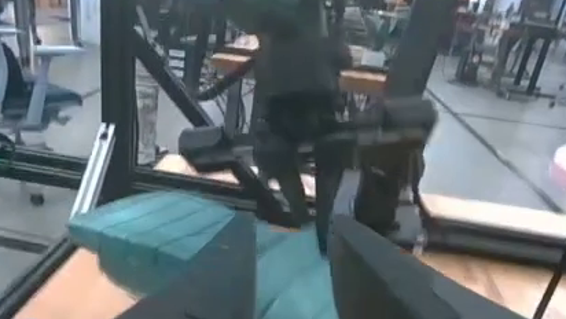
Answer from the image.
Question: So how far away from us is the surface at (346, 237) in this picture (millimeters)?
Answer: 93 millimeters

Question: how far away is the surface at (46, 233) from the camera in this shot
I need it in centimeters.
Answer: 188.7 centimeters

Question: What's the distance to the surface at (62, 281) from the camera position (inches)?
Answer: 17.2 inches

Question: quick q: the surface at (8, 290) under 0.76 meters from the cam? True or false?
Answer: true

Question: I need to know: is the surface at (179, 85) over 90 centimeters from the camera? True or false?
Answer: false

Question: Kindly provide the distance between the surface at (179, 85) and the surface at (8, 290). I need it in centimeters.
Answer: 30.5 centimeters

